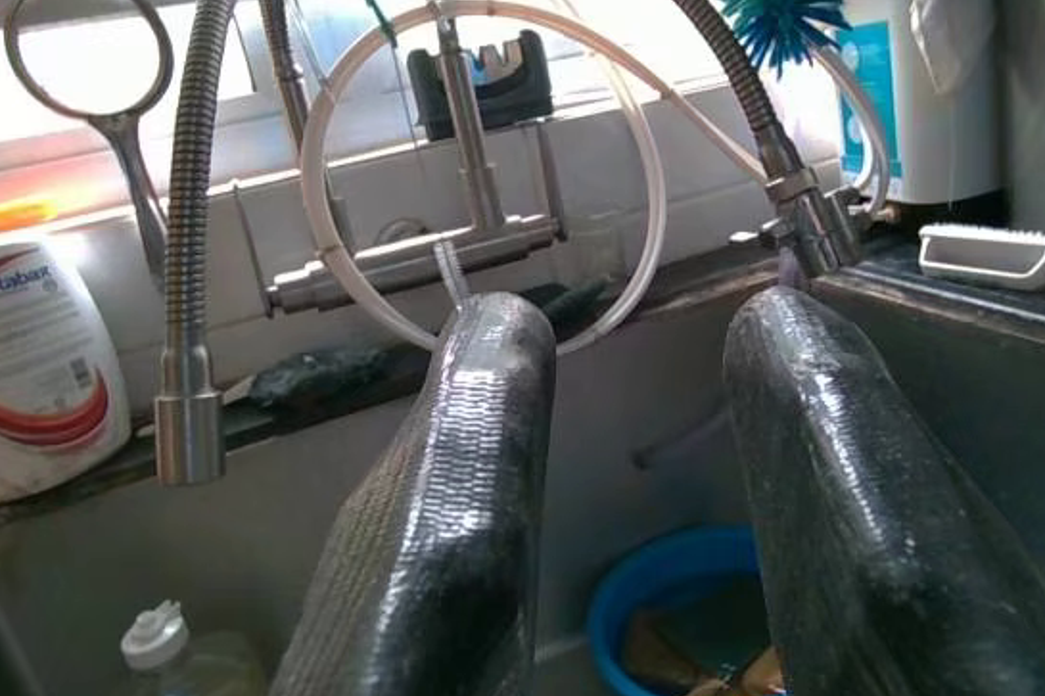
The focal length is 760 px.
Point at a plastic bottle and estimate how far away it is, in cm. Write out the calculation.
Location: (45, 378)
Edges: (47, 246), (47, 487)
Size in the image = 487 - 246 = 241 px
True size ≈ 12.7 cm
Distance = focal length * true size / size in the image = 760 * 12.7 / 241 = 40.0 cm
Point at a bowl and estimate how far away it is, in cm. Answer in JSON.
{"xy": [696, 555], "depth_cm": 51.8}
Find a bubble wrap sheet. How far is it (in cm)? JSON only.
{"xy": [411, 551], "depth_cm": 5.7}
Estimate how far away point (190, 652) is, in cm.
38.4
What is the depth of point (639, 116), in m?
0.522
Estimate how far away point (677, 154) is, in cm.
54.1
